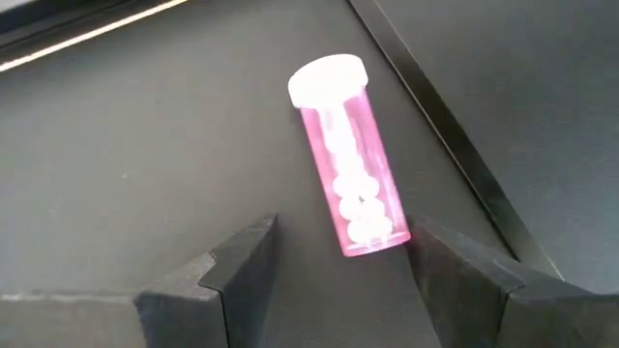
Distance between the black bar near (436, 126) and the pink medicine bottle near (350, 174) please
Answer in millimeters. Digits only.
48
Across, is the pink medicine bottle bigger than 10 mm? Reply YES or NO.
YES
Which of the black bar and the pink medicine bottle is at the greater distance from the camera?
black bar
